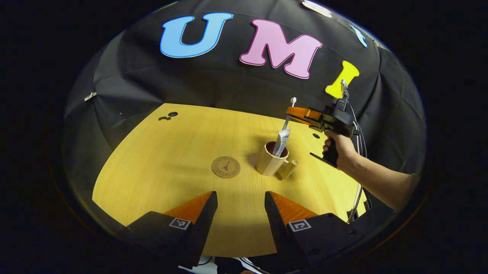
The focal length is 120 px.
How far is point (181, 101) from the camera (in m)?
0.579
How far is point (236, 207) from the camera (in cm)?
25.6
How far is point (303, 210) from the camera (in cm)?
9.0
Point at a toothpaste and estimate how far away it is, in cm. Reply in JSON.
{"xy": [281, 142], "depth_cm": 28.7}
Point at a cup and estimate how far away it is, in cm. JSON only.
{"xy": [271, 160], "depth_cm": 30.7}
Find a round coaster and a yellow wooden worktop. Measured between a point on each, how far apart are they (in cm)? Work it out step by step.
Round coaster: at (226, 166), depth ≈ 35.0 cm
Yellow wooden worktop: at (171, 160), depth ≈ 32.1 cm
Difference across the image ≈ 16.9 cm
Depth difference = 35.0 − 32.1 = 2.9 cm
Distance = √(difference across the image² + depth difference²) = √(16.9² + 2.9²) = 17.1 cm
